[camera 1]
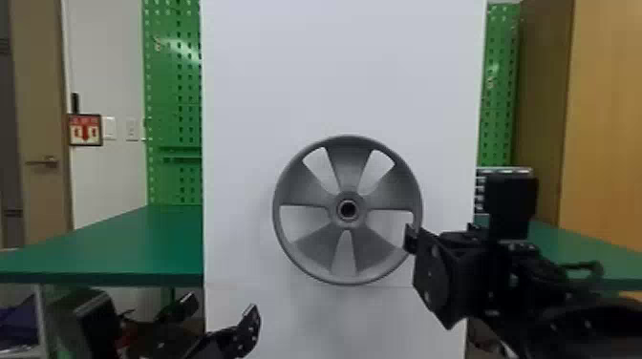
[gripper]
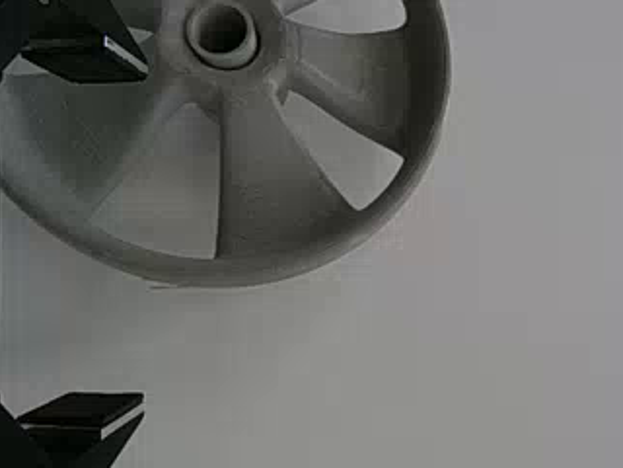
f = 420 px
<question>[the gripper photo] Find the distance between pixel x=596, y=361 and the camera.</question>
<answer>12.4 inches</answer>
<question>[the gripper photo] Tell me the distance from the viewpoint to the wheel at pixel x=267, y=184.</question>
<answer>9.8 inches</answer>
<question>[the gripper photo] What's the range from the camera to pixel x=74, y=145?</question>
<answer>9.8 inches</answer>
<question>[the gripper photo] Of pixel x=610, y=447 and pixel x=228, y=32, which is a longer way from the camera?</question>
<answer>Pixel x=610, y=447</answer>
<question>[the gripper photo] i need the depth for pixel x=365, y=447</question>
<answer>12.3 inches</answer>
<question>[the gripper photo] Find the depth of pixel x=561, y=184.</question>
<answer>13.2 inches</answer>
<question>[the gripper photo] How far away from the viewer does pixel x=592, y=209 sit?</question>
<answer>13.1 inches</answer>
